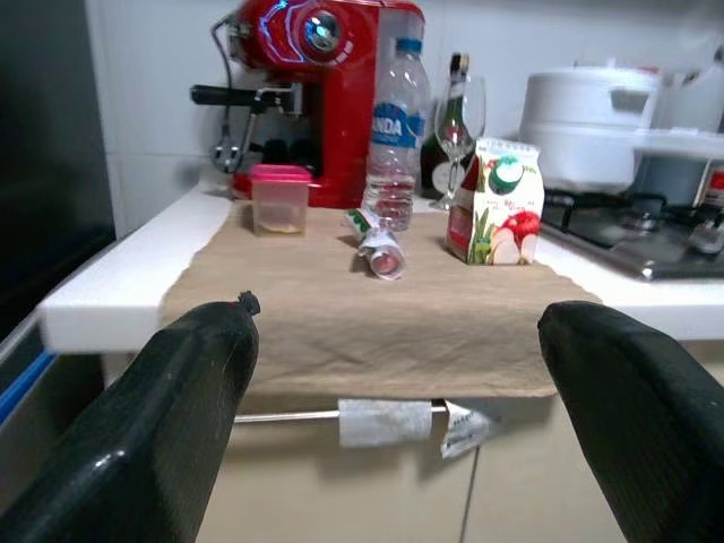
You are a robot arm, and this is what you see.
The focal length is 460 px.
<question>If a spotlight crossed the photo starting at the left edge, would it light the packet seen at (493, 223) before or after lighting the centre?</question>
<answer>after</answer>
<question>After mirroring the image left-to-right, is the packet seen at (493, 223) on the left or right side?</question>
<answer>left</answer>
